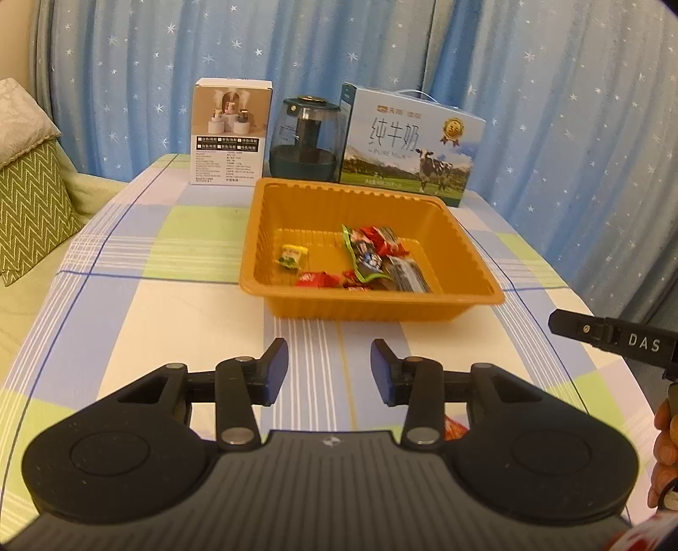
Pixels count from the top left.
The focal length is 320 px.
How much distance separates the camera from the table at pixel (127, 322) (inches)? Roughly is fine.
11 in
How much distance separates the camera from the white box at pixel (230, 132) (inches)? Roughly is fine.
19 in
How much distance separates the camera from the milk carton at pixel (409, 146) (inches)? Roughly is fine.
22 in
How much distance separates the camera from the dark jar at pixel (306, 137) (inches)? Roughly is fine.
20 in
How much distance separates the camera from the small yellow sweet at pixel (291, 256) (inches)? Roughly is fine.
15 in
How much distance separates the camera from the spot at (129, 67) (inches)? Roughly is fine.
30 in
